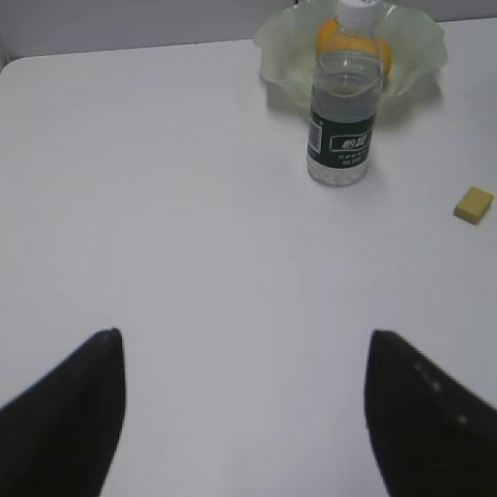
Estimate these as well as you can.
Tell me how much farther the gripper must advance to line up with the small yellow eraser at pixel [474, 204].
32.9 centimeters forward.
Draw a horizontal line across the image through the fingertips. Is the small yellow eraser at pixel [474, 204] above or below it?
The small yellow eraser at pixel [474, 204] appears above the fingertips in the image.
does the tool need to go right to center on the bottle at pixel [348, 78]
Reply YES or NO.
YES
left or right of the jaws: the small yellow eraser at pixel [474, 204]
Right, as far as I can tell.
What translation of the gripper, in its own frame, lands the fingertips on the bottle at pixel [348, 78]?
You'd move 9.0 centimeters right, 3.9 centimeters up and 33.0 centimeters forward.
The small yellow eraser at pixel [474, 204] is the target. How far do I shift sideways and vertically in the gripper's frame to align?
Shift 20.9 centimeters right and 6.8 centimeters down.
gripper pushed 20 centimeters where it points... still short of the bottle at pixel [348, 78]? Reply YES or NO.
YES
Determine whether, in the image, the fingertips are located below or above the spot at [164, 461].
In the image, the fingertips are above the spot at [164, 461].
